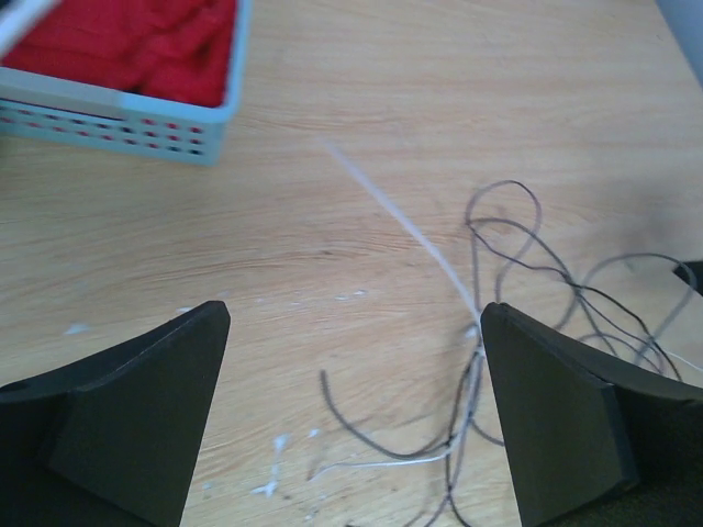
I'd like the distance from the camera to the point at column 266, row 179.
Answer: 35.0cm
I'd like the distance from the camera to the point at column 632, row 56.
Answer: 59.2cm
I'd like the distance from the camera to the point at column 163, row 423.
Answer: 10.0cm
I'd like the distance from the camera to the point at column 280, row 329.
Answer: 31.6cm
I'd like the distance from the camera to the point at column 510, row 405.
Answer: 12.1cm
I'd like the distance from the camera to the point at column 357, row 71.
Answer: 41.8cm
